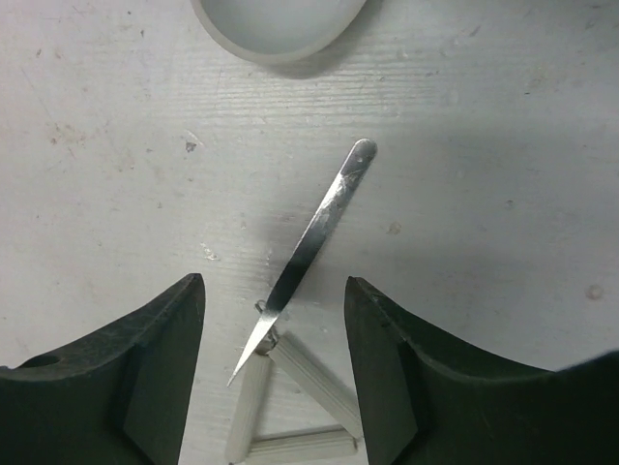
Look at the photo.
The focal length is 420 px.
From the camera, the spot at pixel 303,140 is more distant than the spot at pixel 15,446 by 12.6 cm.
The camera is separated from the spot at pixel 477,122 by 15.9 cm.
The actual distance between the spot at pixel 514,31 and the spot at pixel 303,140 is close to 8.4 cm.
Between the spot at pixel 187,28 and the spot at pixel 405,387, the one more in the foreground is the spot at pixel 405,387.
The distance of the spot at pixel 187,28 from the spot at pixel 477,122 is about 12.2 cm.
